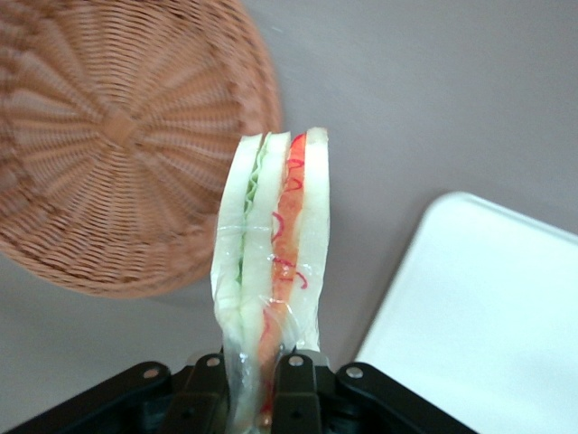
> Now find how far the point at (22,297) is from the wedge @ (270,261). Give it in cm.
around 36.7 cm
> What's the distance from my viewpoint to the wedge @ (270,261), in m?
around 0.147 m
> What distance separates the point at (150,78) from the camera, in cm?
around 30.6 cm
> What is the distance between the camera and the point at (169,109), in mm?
around 312 mm
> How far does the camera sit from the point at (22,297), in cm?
around 37.5 cm
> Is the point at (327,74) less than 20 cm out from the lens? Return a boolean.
false
